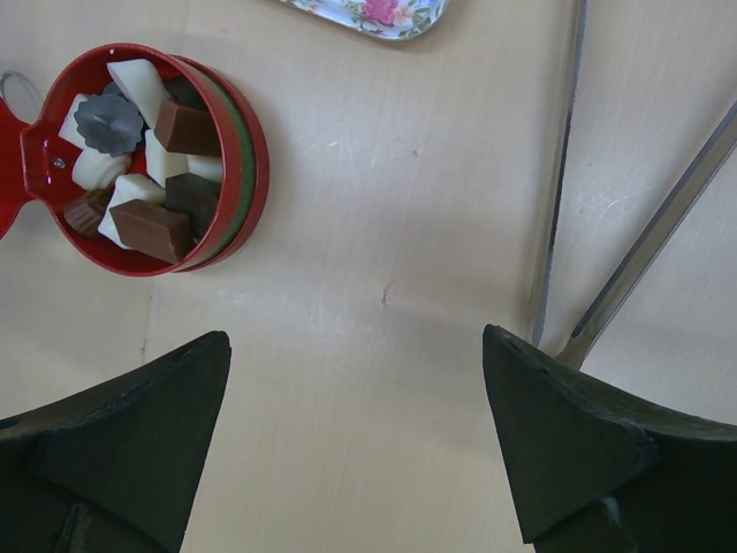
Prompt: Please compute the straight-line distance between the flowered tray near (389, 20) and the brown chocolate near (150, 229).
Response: 5.7 inches

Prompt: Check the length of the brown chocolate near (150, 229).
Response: 1.5 inches

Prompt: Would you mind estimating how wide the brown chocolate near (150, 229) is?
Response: 0.9 inches

